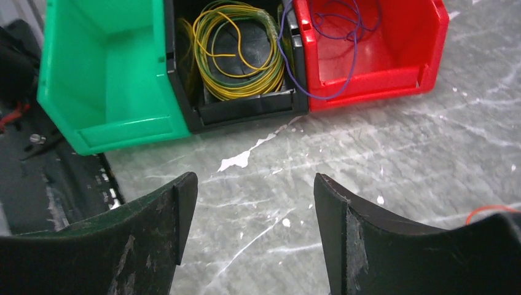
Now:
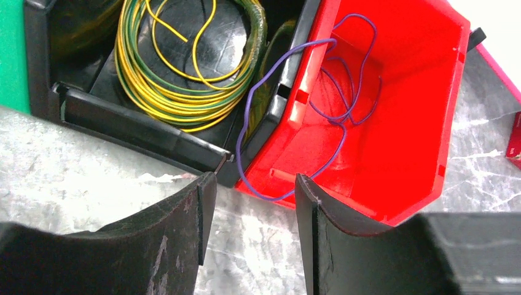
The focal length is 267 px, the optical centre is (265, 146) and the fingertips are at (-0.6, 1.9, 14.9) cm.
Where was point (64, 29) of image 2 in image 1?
[183, 80]
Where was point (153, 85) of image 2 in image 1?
[233, 89]
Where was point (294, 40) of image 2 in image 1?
[284, 5]
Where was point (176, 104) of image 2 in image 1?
[251, 91]
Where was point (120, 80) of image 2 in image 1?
[215, 96]
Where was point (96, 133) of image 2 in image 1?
[221, 123]
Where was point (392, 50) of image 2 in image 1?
out of view
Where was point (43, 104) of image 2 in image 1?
[192, 121]
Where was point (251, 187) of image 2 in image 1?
[316, 96]
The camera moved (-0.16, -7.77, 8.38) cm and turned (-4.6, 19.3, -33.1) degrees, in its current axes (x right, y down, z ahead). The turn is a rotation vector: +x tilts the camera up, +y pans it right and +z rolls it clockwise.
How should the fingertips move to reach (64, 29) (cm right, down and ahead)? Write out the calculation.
In image 1: (183, 80)
Lens distortion: small
With the camera's turn undone = (183, 80) rotated by (4.6, -19.3, 33.1) degrees = (140, -23)
Disparity in x = 140 - 64 = 76 px
Pixels from centre = 140 - 265 = -125 px
Depth = (focal length * move right - pixels from centre * move ahead) / disparity = (267 * (-0.16) - (-125) * 8.38) / 76 = (-42.72 - (-1047.5)) / 76 = 1004.78 / 76 = 13.2 cm
Right of the camera ~ -10.1 cm
Down from the camera ~ -5.9 cm
Offset = (right, down, depth) - fingertips = (-10.1, -5.9, 13.2) - (-0.6, 1.9, 14.9) = (-9.5, -7.8, -1.7) cm
If I closed now, would that point be between the fingertips? no
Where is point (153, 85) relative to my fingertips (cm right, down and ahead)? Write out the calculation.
In image 1: (233, 89)
Lens distortion: small
With the camera's turn undone = (233, 89) rotated by (4.6, -19.3, 33.1) degrees = (186, 25)
Disparity in y = 25 - 85 = -60 px
Pixels from centre = 25 - 146 = -121 px
Depth = (focal length * move down - pixels from centre * move ahead) / disparity = (267 * (-7.77) - (-121) * 8.38) / (-60) = (-2074.59 - (-1013.98)) / (-60) = -1060.61 / (-60) = 17.7 cm
Right of the camera = (x - centre x) * depth / focal length = (153 - 265) * 17.7 / 267 = -7.4 cm
Down from the camera = (y - centre y) * depth / focal length = (85 - 146) * 17.7 / 267 = -4.0 cm
Offset = (right, down, depth) - fingertips = (-7.4, -4.0, 17.7) - (-0.6, 1.9, 14.9) = (-6.8, -5.9, 2.8) cm
If I closed now, would that point be between the fingertips? no
